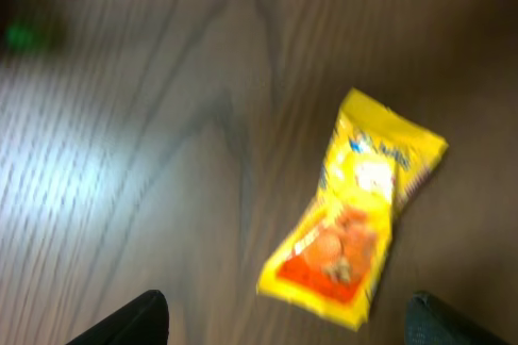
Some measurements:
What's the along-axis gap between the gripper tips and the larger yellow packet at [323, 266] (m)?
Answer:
0.083
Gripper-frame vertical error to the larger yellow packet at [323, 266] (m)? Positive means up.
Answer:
-0.046
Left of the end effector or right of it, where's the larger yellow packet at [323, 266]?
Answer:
right
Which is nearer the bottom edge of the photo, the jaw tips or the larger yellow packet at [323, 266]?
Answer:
the jaw tips
